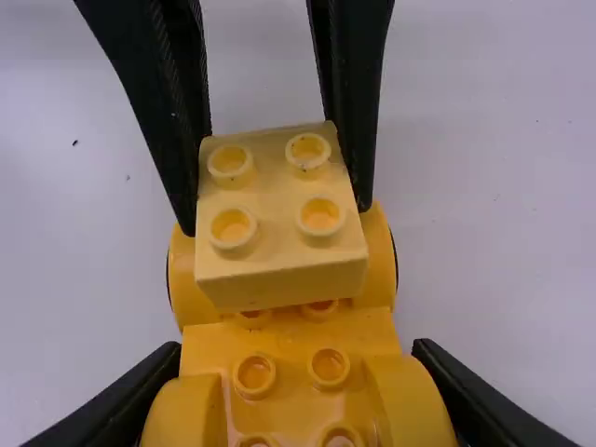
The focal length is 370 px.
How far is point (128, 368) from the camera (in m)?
0.105
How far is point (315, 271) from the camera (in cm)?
7.0
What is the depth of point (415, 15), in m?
0.233
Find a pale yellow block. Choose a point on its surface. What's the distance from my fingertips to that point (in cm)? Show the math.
Where the fingertips would meet: at (301, 361), depth: about 9.5 cm
Pale yellow block: at (264, 219), depth: about 7.4 cm
Forward = object depth - fingertip depth = 7.4 - 9.5 = -2.1 cm
Right of the fingertips: about -0.8 cm
Down from the fingertips: about -3.7 cm
Distance = sqrt(forward^2 + right^2 + down^2) = sqrt((-2.1)^2 + (-0.8)^2 + (-3.7)^2) = 4.3 cm
